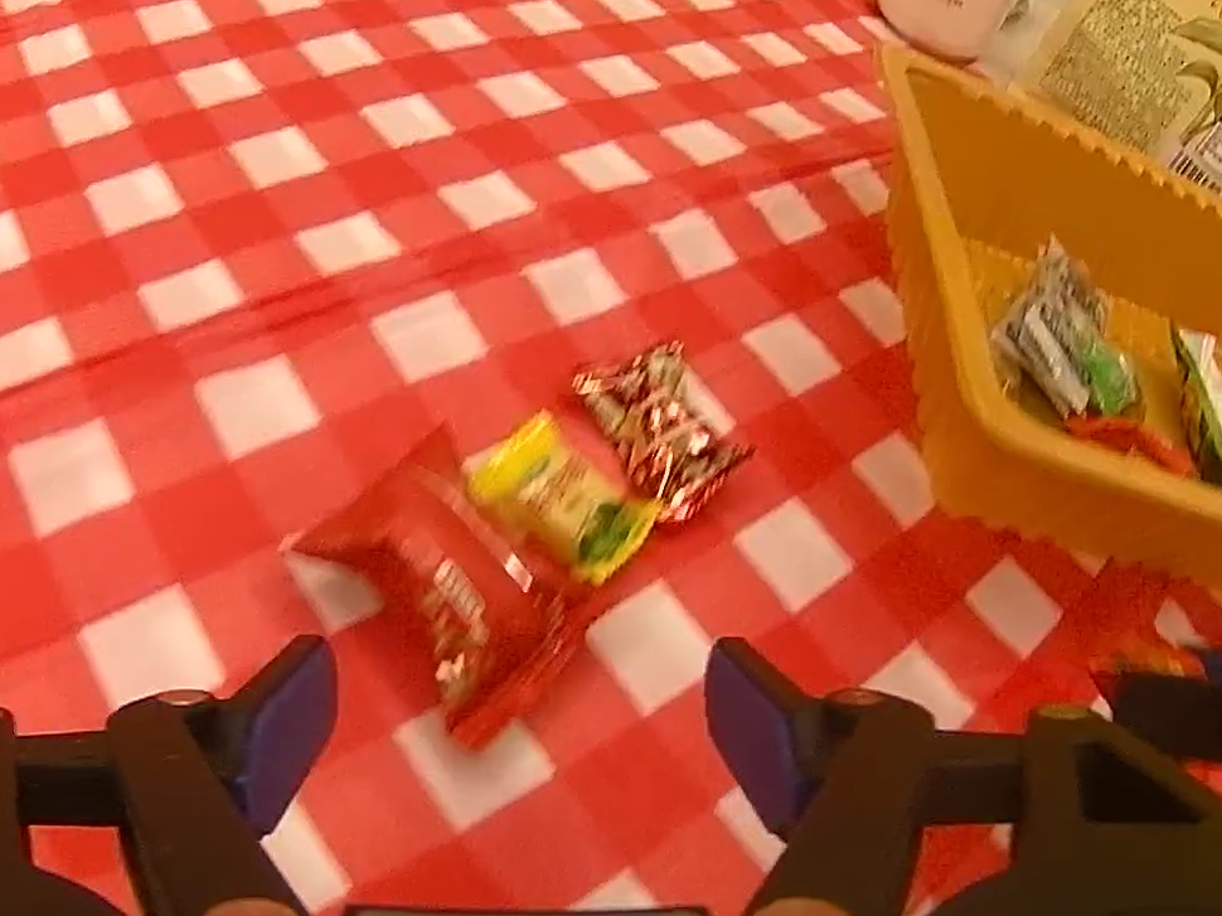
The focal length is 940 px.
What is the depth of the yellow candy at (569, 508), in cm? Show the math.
True size ≈ 4.8 cm
Opposite edges: (494, 445), (629, 559)
Size in pixels = √((629 − 494)² + (559 − 445)²) = 177 px
Depth = focal length × true size / size in pixels = 940 × 4.8 / 177 = 25.5 cm
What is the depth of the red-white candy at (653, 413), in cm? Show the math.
True size ≈ 4.5 cm
Opposite edges: (621, 363), (707, 495)
Size in pixels = √((707 − 621)² + (495 − 363)²) = 158 px
Depth = focal length × true size / size in pixels = 940 × 4.5 / 158 = 26.8 cm
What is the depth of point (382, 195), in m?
0.324
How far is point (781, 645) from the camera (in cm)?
24.7
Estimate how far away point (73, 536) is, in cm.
22.0
